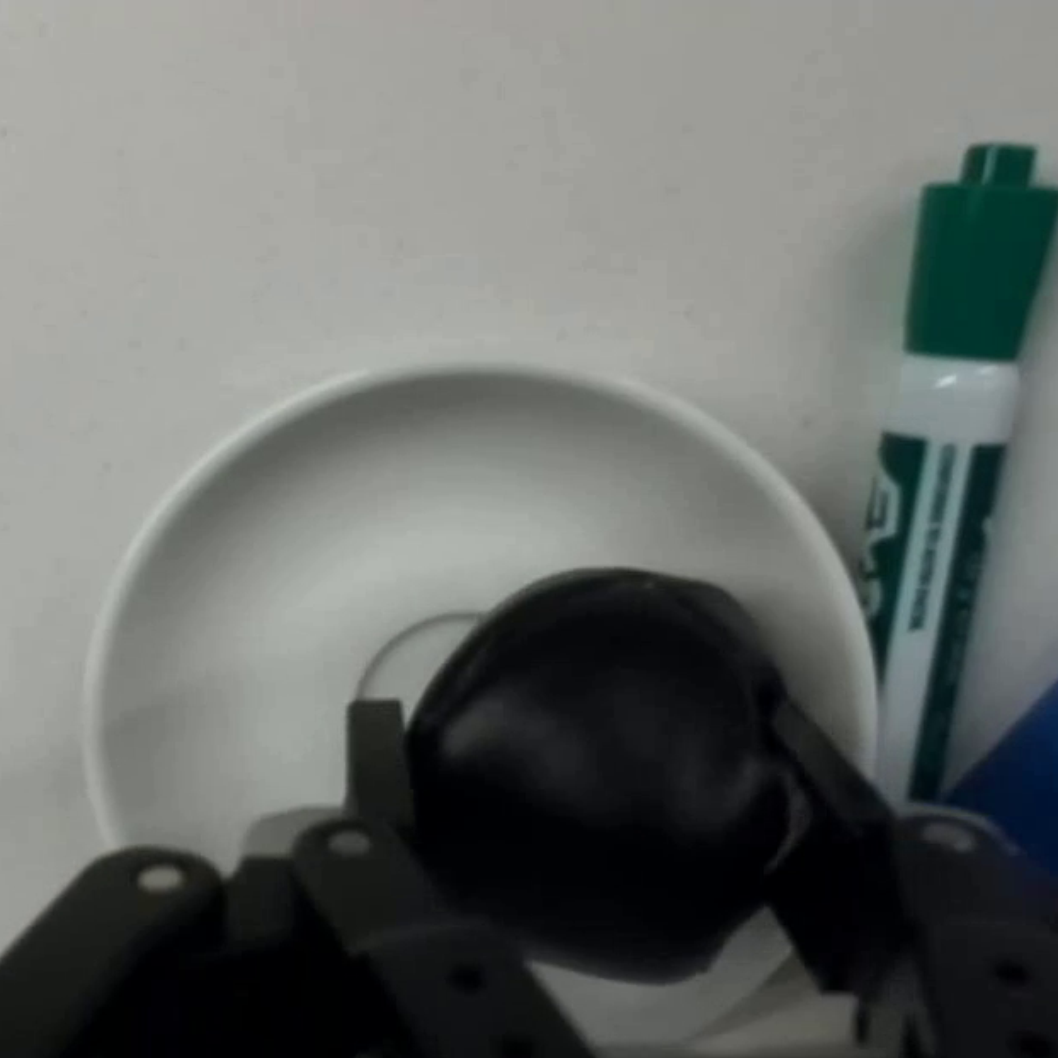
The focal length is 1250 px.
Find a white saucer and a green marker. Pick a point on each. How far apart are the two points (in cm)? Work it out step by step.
White saucer: at (444, 482), depth ~ 18.4 cm
Green marker: at (989, 218), depth ~ 16.5 cm
Difference in the image plane ~ 7.7 cm
Depth difference = 18.4 - 16.5 = 1.9 cm
Total distance = sqrt(difference in the image plane**2 + depth difference**2) = sqrt(7.7**2 + 1.9**2) = 7.9 cm
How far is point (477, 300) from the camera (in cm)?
18.5
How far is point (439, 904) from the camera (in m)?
0.112
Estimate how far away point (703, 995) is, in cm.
21.3
